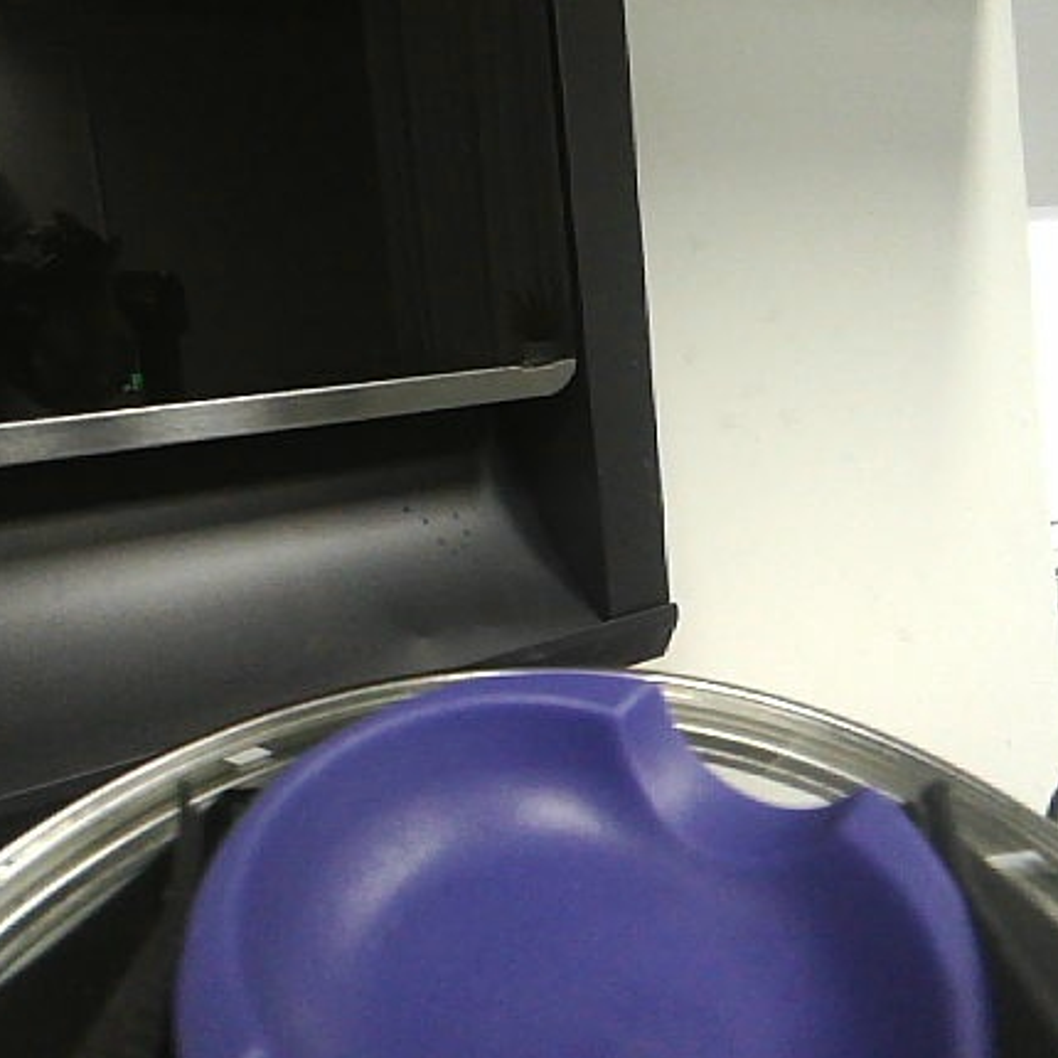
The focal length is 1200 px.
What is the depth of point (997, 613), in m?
0.73
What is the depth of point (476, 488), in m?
0.48
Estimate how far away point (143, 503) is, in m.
0.41
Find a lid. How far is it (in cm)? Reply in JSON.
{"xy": [498, 941], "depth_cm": 8.9}
